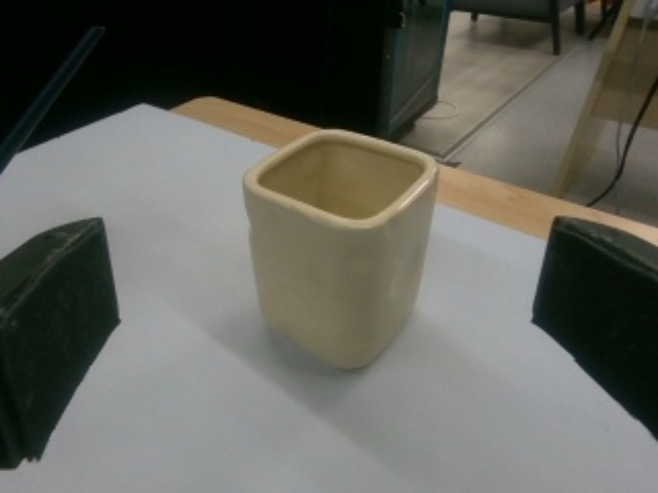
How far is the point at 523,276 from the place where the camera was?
0.33m

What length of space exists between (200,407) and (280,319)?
0.218 ft

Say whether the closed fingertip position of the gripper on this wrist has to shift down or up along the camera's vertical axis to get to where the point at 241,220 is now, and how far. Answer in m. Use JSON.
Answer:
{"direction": "up", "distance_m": 0.028}

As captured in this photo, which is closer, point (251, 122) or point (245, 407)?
point (245, 407)

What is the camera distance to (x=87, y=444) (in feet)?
0.74

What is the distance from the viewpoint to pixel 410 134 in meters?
2.05

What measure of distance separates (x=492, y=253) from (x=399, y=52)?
1.41 meters

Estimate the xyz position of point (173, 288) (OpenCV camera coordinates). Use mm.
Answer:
(-112, 30, 314)

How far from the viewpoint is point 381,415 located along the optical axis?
0.24 meters

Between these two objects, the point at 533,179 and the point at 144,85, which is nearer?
the point at 144,85

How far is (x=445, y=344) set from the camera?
0.28 m

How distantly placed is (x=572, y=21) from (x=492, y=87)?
4.869 ft

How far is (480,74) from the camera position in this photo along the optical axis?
2628 millimetres

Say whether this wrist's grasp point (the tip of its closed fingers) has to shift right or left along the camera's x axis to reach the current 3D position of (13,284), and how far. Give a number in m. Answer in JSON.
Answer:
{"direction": "left", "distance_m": 0.045}

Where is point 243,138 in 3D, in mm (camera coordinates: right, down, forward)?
(-96, -121, 495)

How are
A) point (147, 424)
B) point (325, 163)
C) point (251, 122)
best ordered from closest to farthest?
point (147, 424), point (325, 163), point (251, 122)

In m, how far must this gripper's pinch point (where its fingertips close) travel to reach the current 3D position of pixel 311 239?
0.09

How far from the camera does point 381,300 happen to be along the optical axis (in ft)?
0.75

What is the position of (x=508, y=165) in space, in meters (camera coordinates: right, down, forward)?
(0.705, -0.321, 1.821)

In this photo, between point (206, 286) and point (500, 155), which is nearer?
point (206, 286)

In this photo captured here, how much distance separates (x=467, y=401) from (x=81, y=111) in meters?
1.27

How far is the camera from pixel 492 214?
1.382 ft

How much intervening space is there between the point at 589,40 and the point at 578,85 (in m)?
0.93

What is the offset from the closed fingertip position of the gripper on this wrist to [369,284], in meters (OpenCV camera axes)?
(0.019, 0.011, 0.099)

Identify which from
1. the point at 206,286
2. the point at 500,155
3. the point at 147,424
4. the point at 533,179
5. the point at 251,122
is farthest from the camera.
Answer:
the point at 500,155

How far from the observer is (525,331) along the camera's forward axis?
0.29 metres

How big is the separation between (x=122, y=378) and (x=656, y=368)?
259mm
